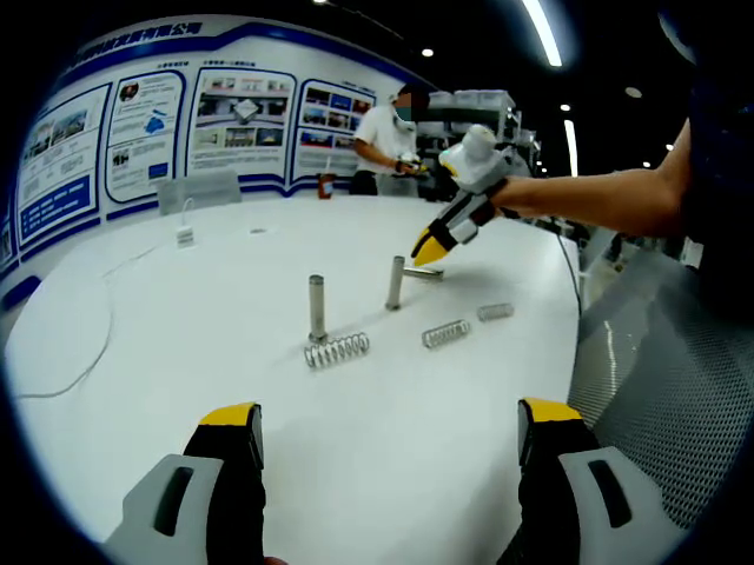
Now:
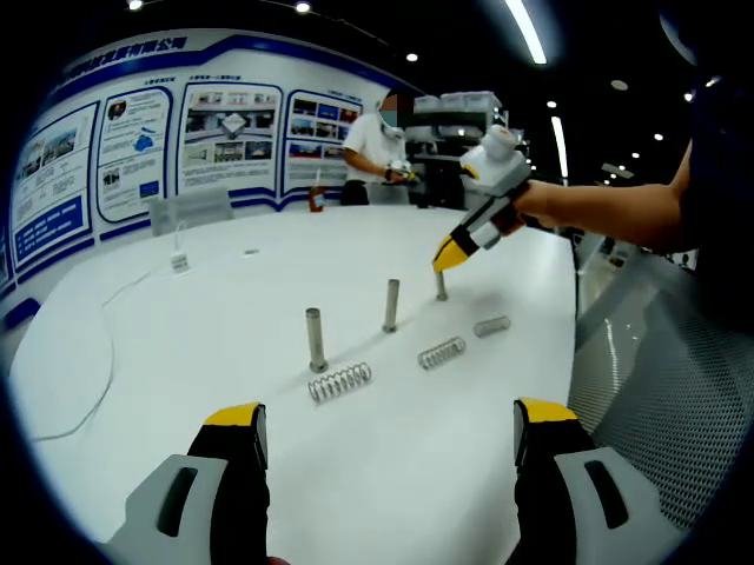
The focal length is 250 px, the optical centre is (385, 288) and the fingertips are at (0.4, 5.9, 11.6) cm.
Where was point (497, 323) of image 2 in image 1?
[501, 309]
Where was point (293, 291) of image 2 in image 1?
[298, 269]
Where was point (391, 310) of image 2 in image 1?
[395, 288]
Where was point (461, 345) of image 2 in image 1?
[465, 327]
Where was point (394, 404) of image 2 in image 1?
[393, 378]
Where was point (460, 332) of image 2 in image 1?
[464, 315]
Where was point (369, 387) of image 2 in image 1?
[367, 359]
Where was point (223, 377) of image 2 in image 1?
[220, 347]
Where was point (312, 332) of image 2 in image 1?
[314, 300]
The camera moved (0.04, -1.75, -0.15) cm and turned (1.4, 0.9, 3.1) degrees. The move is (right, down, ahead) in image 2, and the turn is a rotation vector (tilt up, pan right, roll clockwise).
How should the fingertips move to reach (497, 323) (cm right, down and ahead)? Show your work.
Match in image 1: (501, 309)
Lens distortion: too large to triangulate
Depth ≈ 27.9 cm
Right of the camera ≈ 13.6 cm
Down from the camera ≈ 4.2 cm
Offset = (right, down, depth) - fingertips = (13.6, 4.2, 27.9) - (0.4, 5.9, 11.6) = (13.2, -1.7, 16.3) cm
Is that point where the fingertips would close? no
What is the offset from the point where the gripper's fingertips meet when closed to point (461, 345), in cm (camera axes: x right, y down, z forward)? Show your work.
Match in image 1: (465, 327)
Lens distortion: too large to triangulate
Depth ≈ 24.5 cm
Right of the camera ≈ 7.8 cm
Down from the camera ≈ 5.8 cm
Offset = (right, down, depth) - fingertips = (7.8, 5.8, 24.5) - (0.4, 5.9, 11.6) = (7.4, -0.1, 12.9) cm
Is that point where the fingertips would close? no
